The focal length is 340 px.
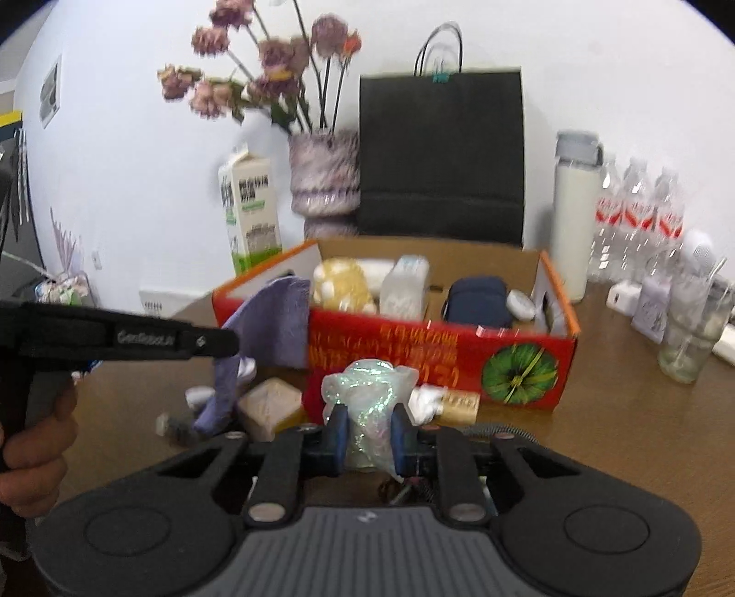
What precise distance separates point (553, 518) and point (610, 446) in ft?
0.727

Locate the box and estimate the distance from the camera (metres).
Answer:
(460, 353), 0.243 metres

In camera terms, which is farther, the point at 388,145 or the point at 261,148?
the point at 261,148

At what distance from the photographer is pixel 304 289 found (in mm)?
253

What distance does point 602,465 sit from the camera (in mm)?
189

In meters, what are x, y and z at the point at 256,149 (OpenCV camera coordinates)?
(-0.252, -0.406, 0.660)

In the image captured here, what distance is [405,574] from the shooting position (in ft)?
0.135

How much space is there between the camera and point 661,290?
0.302 m

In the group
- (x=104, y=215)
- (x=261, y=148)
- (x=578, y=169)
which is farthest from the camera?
(x=104, y=215)

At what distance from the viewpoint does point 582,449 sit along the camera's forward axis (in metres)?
0.205

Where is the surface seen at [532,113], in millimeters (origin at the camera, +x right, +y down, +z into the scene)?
(269, -358, 432)

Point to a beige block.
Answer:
[271,404]

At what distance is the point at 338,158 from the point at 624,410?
1.691ft

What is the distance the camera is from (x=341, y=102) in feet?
1.757

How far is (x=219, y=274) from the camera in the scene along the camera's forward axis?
0.879 metres

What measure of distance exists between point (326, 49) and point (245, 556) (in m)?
0.541

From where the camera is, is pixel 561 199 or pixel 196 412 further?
pixel 561 199

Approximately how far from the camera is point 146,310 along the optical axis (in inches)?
44.25

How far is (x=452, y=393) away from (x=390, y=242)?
26.5cm

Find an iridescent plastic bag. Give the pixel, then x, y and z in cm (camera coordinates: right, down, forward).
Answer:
(367, 395), at (-0.1, 2.6, 13.8)
